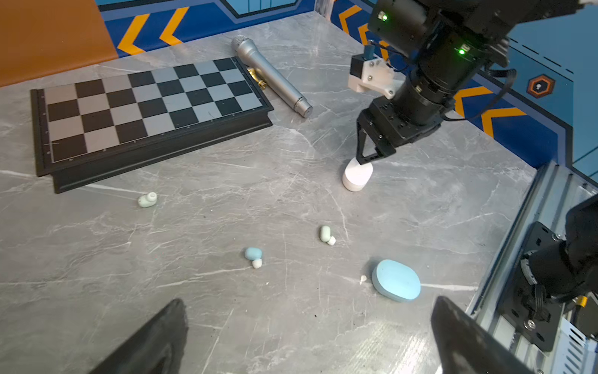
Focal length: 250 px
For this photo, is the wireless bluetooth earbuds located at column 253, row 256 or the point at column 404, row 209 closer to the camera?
The wireless bluetooth earbuds located at column 253, row 256 is closer to the camera.
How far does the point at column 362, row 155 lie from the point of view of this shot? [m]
The point at column 362, row 155 sits about 0.382 m away.
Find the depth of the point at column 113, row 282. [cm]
Roughly 30.4 cm.
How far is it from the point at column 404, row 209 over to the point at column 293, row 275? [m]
I get 0.212 m.
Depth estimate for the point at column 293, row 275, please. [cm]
The camera is 33.6 cm from the point at column 293, row 275.
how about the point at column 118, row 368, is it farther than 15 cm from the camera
No.
